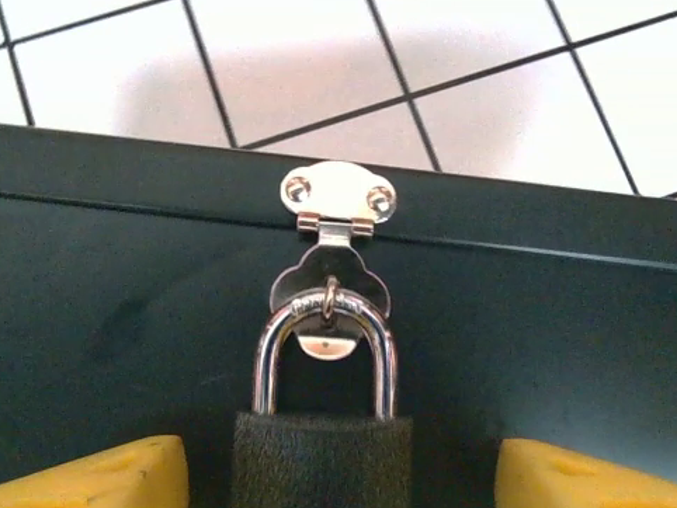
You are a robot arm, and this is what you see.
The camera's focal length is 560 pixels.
### What's the depth to the padlock located at (319, 484) (centimeters)? Reply in plain English.
The camera sees the padlock located at (319, 484) at a depth of 7.9 cm.

### What is the depth value of the spot at (662, 160) (centimeters)? Reply in plain English.
The spot at (662, 160) is at a depth of 31.0 cm.

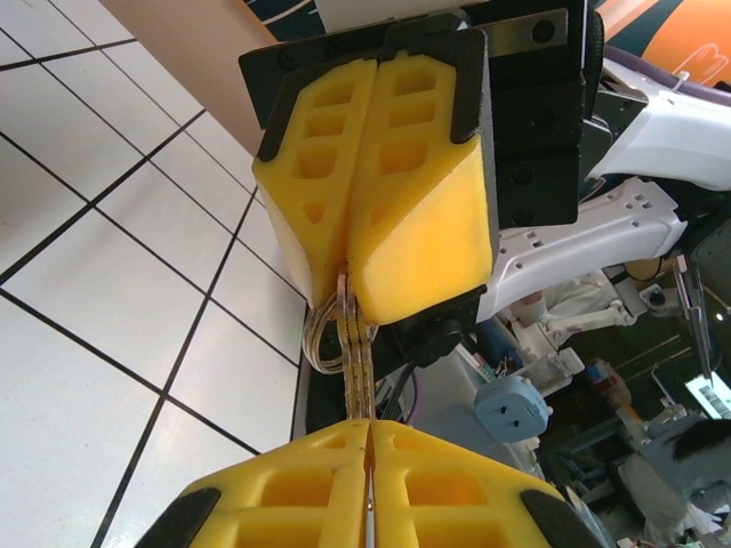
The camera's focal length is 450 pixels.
### What's the depth to the key located at (361, 372) (centimeters)? Reply in plain English.
The camera sees the key located at (361, 372) at a depth of 9.5 cm.

### What is the depth value of the spot at (315, 270) (centimeters)? Reply in plain English.
The spot at (315, 270) is at a depth of 8.3 cm.

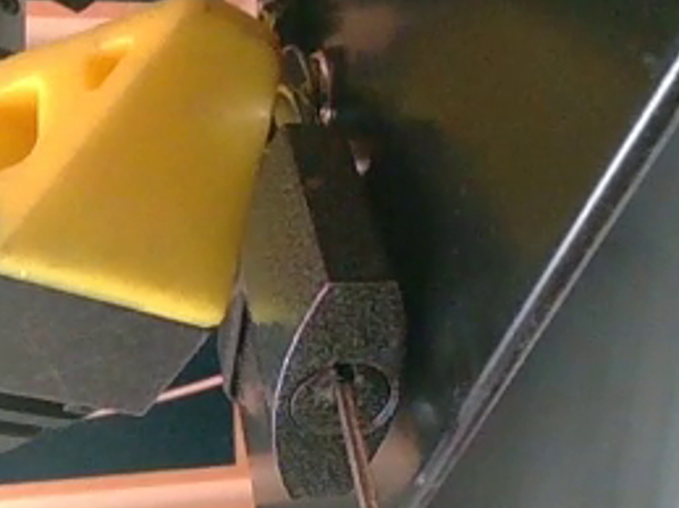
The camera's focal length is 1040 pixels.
### What's the depth to the padlock located at (321, 320) (centimeters)? Reply in plain English.
The camera sees the padlock located at (321, 320) at a depth of 11.0 cm.

### What is the depth value of the spot at (22, 66) (centimeters)? Reply in plain English.
The spot at (22, 66) is at a depth of 12.2 cm.

